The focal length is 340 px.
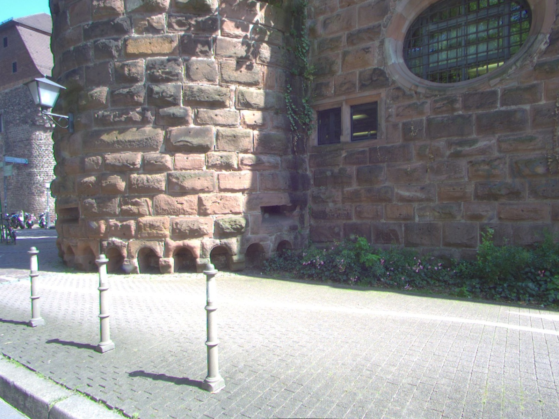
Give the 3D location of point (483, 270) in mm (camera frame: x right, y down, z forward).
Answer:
(3237, 938, 5240)

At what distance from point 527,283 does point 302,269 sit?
3869 millimetres

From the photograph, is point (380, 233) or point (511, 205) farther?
point (380, 233)

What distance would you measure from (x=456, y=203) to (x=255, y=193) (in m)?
3.97

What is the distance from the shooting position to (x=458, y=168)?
6.26m

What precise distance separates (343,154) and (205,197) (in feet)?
10.3

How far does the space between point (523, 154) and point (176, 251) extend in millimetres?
6667

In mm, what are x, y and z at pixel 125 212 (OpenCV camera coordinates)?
(-3040, 64, 6998)

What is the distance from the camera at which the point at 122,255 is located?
23.4 ft

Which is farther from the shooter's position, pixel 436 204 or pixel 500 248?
pixel 436 204

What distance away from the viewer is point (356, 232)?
24.3 feet

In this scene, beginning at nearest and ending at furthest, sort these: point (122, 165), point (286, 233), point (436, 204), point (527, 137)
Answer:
point (527, 137) < point (436, 204) < point (122, 165) < point (286, 233)

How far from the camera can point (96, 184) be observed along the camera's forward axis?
23.6ft

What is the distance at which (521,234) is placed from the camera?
18.7 ft

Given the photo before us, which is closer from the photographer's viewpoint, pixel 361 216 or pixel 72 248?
pixel 361 216

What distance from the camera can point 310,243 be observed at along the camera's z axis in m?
8.08

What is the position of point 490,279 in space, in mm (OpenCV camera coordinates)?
(3200, 1021, 4986)

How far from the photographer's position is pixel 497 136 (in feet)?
19.4

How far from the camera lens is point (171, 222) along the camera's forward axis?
6904mm

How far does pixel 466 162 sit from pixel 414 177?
97cm

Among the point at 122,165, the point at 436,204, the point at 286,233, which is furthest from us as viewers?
the point at 286,233

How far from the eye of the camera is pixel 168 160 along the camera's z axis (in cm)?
683

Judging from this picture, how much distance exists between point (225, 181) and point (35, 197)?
38.1 meters
